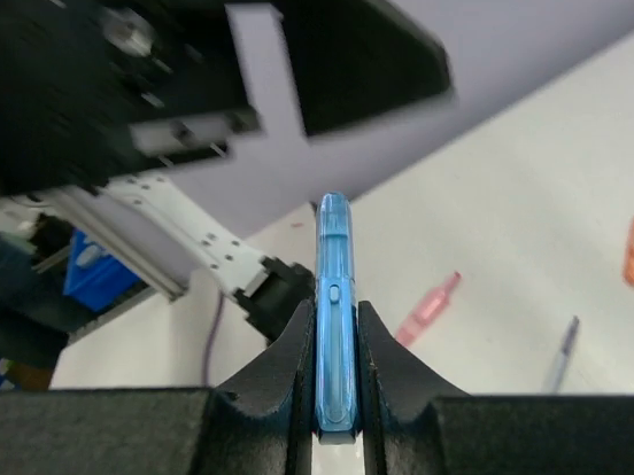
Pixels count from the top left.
[request] The blue pen near [334, 252] is how far from the camera? A rough figure will do. Write numbers in words.
[reply] fifteen centimetres
[request] Which one's further back, the spot at [474, 355] or the spot at [179, 143]?
[reply] the spot at [474, 355]
[request] does the spot at [288, 279] sit further than 25 centimetres away from the lens
True or false?
[reply] true
[request] Camera-to-spot at [136, 397] range? A rough figure will do. Write numbers in words.
[reply] four centimetres
[request] How far apart are the blue pen near [334, 252] and the spot at [179, 143] in real space, point to point? A rough figure will do. Write numbers in words.
[reply] seven centimetres
